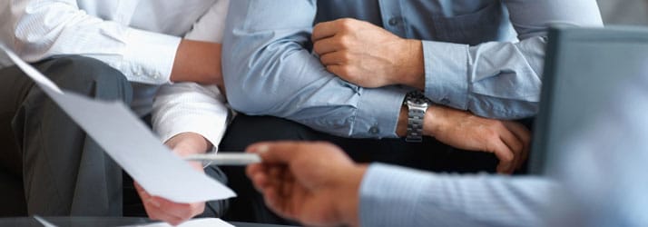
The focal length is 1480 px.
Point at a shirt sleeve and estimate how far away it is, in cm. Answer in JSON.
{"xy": [190, 112], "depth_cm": 173.5}
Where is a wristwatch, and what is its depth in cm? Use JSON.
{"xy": [416, 115], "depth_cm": 171.4}
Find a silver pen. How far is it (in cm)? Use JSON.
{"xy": [225, 158], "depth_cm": 124.8}
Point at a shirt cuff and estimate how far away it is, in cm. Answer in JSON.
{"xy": [195, 127], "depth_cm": 170.0}
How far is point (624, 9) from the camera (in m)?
2.149
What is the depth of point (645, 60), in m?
1.185
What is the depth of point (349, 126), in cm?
173.0
